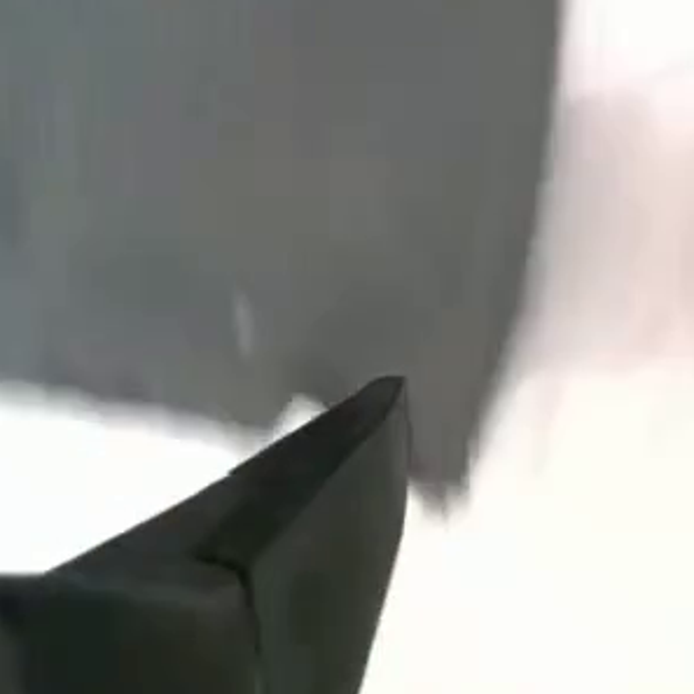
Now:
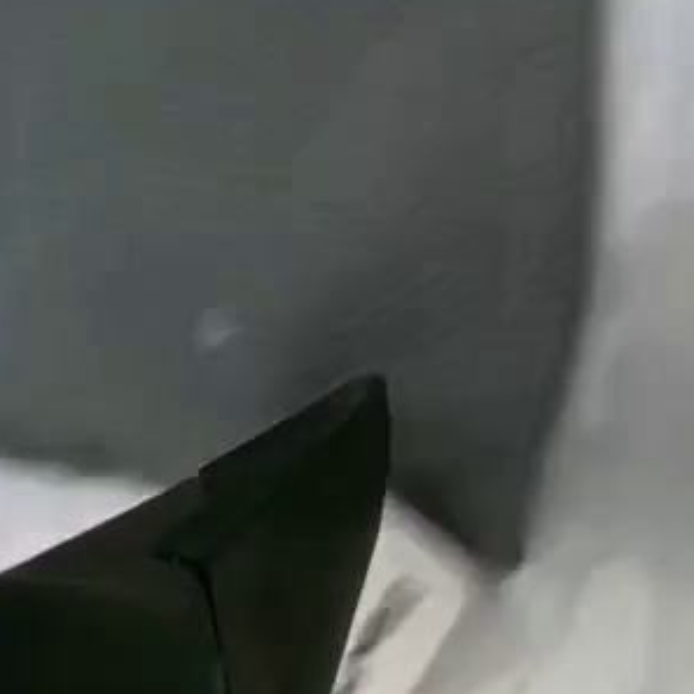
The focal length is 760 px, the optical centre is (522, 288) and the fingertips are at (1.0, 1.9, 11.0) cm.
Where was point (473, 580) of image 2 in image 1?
[425, 511]
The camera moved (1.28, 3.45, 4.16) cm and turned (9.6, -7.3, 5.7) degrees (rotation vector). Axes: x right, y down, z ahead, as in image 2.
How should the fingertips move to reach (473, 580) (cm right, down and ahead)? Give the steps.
Same point in image 1: (425, 511)
Lens distortion: small
With the camera's turn undone = (425, 511) rotated by (-9.6, 7.3, -5.7) degrees = (550, 660)
Disparity in y = 660 - 580 = 80 px
Pixels from centre = 660 - 288 = 372 px
Depth = (focal length * move down - pixels from centre * move ahead) / disparity = (760 * 3.45 - 372 * 4.16) / 80 = (2622 - 1547.52) / 80 = 1074.48 / 80 = 13.4 cm
Right of the camera = (x - centre x) * depth / focal length = (473 - 522) * 13.4 / 760 = -0.9 cm
Down from the camera = (y - centre y) * depth / focal length = (580 - 288) * 13.4 / 760 = 5.1 cm
From the fingertips = (right, down, depth) - fingertips = (-0.9, 5.1, 13.4) - (1.0, 1.9, 11.0) = (-1.9, 3.2, 2.4) cm
Between the fingers? no
